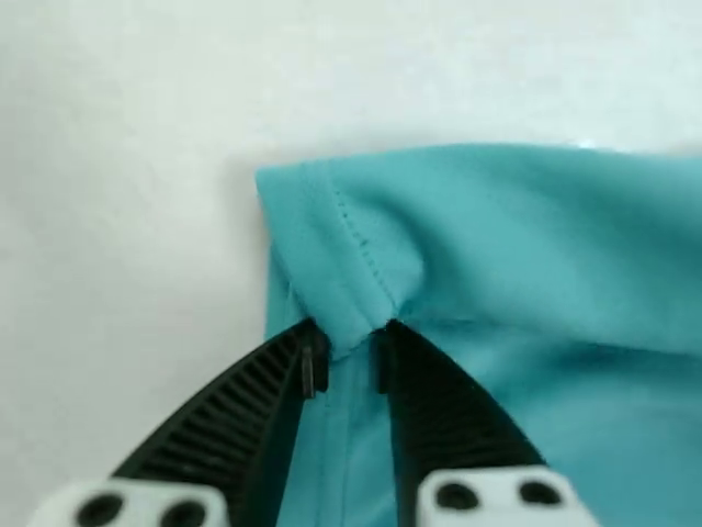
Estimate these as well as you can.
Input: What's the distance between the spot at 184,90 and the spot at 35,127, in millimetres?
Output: 44 mm
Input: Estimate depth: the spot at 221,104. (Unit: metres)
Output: 0.128 m
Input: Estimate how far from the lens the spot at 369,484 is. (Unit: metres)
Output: 0.142 m
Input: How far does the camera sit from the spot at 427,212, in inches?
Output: 4.8 in
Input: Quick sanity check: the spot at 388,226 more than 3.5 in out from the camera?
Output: yes
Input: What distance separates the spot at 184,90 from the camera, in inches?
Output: 5.1 in
